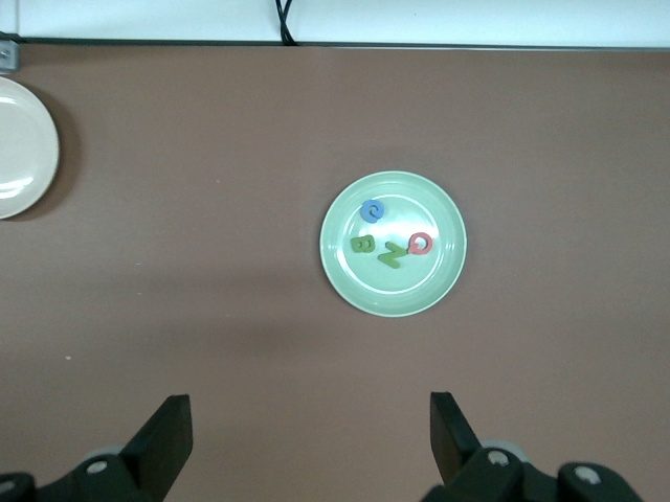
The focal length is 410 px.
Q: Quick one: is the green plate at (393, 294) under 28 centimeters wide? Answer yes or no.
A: yes
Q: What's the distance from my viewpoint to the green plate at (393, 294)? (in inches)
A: around 22.3 inches
